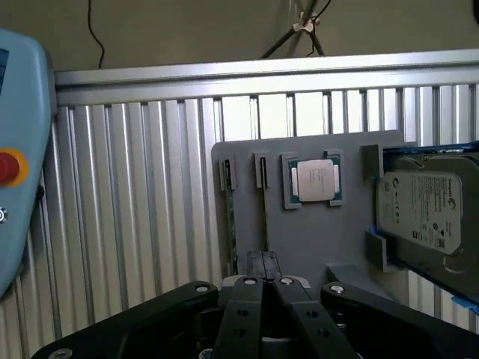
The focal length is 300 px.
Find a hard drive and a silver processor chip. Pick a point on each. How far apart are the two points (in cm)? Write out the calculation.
Hard drive: pixel (426, 210), depth ≈ 23.1 cm
Silver processor chip: pixel (314, 182), depth ≈ 30.4 cm
Gap across the image ≈ 7.4 cm
Depth gap = 30.4 - 23.1 = 7.3 cm
Total distance = sqrt(gap across the image^2 + depth gap^2) = sqrt(7.4^2 + 7.3^2) = 10.4 cm
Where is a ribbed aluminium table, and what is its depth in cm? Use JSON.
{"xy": [135, 225], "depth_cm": 33.2}
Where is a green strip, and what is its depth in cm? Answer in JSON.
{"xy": [230, 232], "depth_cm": 30.3}
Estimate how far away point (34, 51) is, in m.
0.274
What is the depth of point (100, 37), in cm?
111.4
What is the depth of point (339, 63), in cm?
31.9
